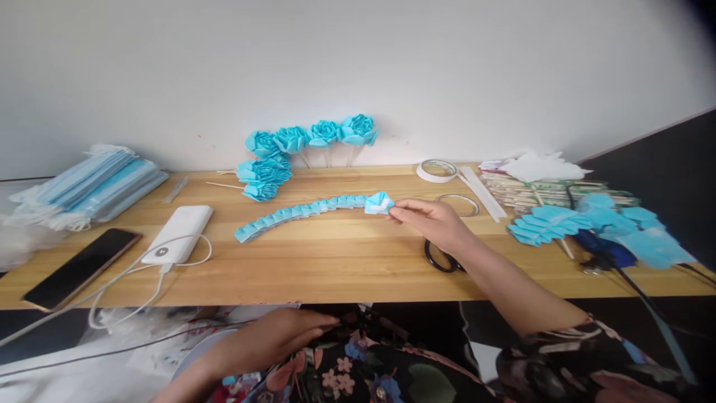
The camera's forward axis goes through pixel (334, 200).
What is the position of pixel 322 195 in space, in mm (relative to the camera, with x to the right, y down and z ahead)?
(-28, -15, 414)

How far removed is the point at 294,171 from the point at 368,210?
1.018ft

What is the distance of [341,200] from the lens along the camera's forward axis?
0.390m

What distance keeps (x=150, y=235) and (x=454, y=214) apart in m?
0.565

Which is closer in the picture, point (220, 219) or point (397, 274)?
point (397, 274)

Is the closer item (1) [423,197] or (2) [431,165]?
(1) [423,197]

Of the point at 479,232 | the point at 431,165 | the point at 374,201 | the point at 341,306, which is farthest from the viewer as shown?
the point at 431,165

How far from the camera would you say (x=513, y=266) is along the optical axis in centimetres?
20.6

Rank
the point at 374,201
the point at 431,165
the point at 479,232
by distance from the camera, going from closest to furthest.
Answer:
the point at 374,201 → the point at 479,232 → the point at 431,165

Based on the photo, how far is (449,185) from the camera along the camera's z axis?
1.383 feet

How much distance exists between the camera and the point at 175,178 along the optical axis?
470 millimetres

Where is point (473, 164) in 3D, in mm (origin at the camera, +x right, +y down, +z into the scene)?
(376, -130, 475)

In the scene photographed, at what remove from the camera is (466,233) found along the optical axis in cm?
21.0

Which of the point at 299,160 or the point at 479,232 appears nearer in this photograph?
the point at 479,232

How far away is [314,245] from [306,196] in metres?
0.154

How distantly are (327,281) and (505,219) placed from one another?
1.258 ft

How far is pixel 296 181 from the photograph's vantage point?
450 mm

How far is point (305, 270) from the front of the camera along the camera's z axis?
301 mm

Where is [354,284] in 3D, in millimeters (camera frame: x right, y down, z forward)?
(32, 180, 285)

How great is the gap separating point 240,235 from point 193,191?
0.231 metres

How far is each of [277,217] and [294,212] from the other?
0.126 feet

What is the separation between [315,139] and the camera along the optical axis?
1.114 feet

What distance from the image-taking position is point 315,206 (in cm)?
38.0
